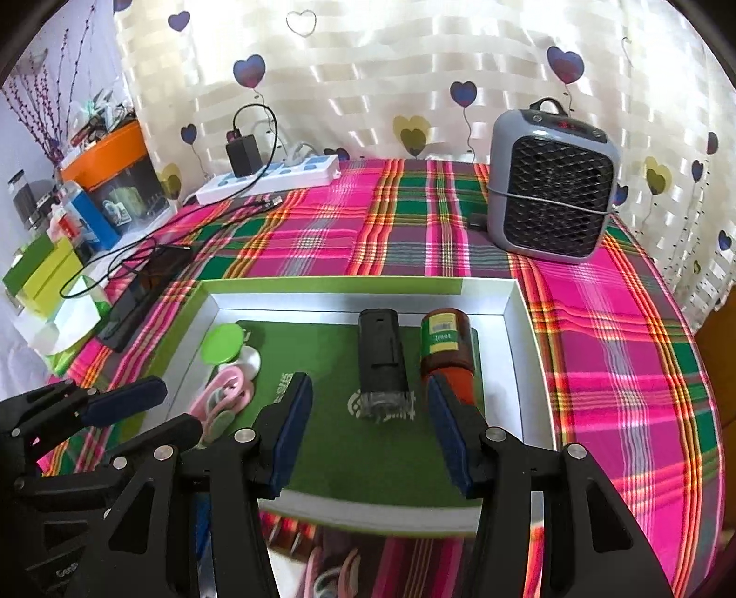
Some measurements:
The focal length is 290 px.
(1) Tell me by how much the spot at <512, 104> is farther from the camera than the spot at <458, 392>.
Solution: Something like 19.3 cm.
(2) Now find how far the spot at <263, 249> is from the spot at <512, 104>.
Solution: roughly 41.6 cm
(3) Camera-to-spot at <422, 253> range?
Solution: Its depth is about 25.0 cm.
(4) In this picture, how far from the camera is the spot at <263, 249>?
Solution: Depth: 28.6 cm.
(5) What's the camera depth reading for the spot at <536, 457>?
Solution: The spot at <536, 457> sits about 6.2 cm away.
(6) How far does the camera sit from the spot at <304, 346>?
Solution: About 19.2 cm.
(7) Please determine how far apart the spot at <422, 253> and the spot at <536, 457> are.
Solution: Approximately 20.6 cm.
